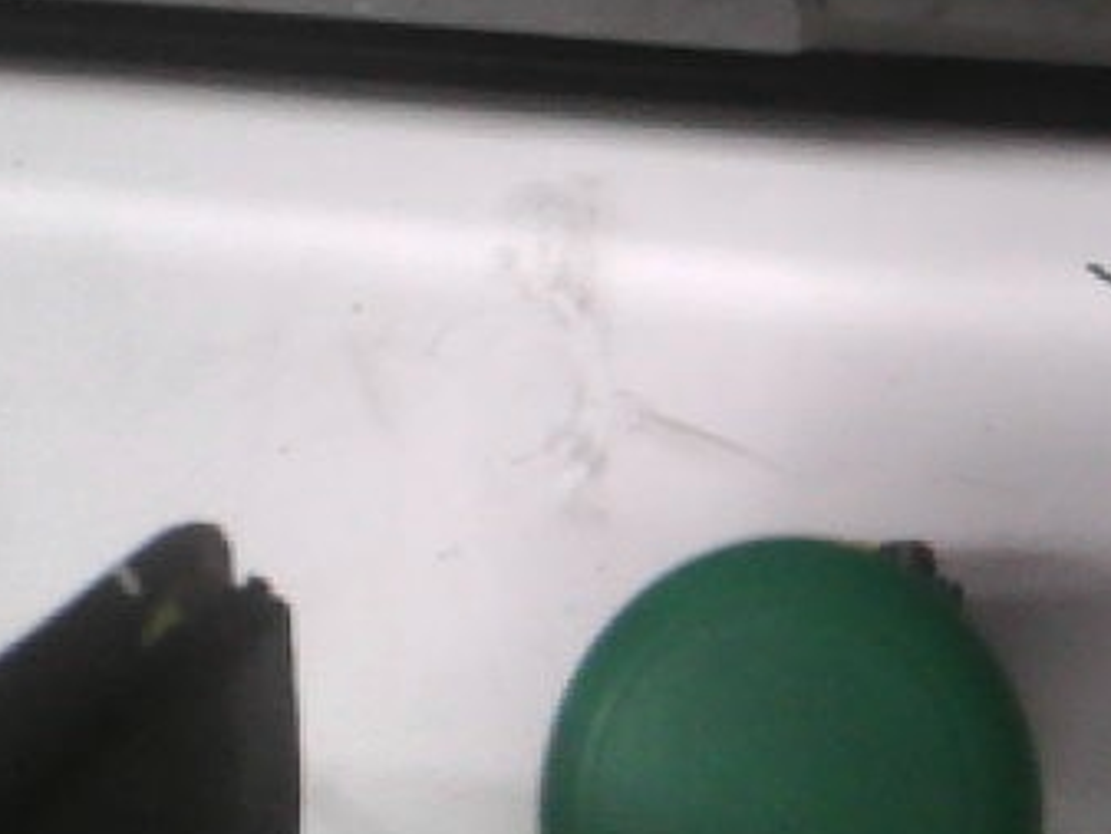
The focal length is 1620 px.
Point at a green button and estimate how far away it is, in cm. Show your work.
Location: (792, 776)
Edges: (545, 777), (1036, 777)
Size in pixels = 1036 - 545 = 491 px
True size: about 3.8 cm
Depth = focal length * true size / size in pixels = 1620 * 3.8 / 491 = 12.5 cm
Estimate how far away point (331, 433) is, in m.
0.211
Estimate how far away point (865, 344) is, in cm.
20.7
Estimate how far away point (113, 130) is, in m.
0.227
